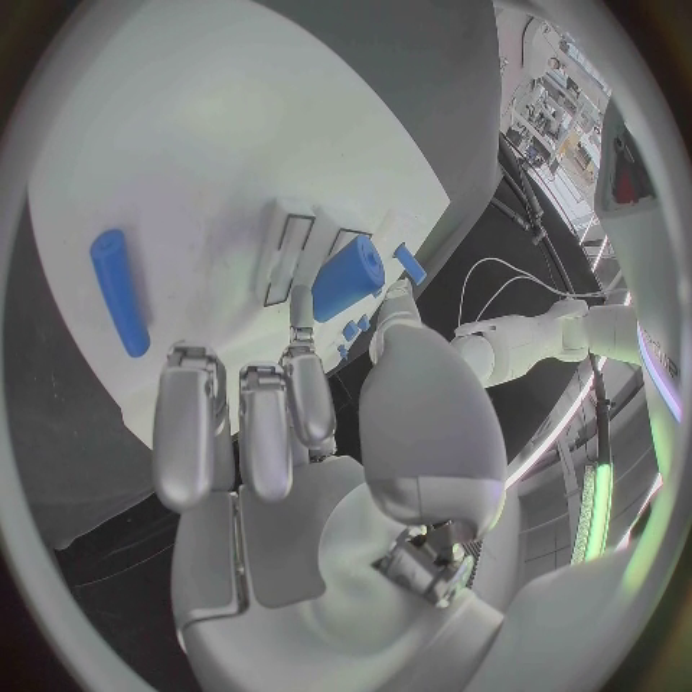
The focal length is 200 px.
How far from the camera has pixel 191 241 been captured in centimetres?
7.0

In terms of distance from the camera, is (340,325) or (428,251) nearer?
(340,325)

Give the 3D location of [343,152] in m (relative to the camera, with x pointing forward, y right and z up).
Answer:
(0.091, 0.003, 0.088)

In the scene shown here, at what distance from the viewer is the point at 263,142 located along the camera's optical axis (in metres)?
0.063

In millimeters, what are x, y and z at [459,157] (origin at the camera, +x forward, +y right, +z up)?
(166, 145, 181)

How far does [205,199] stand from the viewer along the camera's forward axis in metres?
0.063

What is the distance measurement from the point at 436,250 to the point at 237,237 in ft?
1.351

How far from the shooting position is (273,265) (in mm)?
106

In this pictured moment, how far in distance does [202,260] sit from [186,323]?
1.45 inches

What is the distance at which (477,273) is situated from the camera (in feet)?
1.752

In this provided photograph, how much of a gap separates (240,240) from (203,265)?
2.2 cm

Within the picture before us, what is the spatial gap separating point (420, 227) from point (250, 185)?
0.223 m

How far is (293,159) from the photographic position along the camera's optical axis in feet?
0.253

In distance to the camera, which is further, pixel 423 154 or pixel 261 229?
pixel 423 154

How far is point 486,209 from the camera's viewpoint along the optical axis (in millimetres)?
481

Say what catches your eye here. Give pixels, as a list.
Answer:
- blue peg (349,278)

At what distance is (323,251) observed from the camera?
0.396 feet

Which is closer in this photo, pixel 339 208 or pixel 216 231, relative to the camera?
pixel 216 231
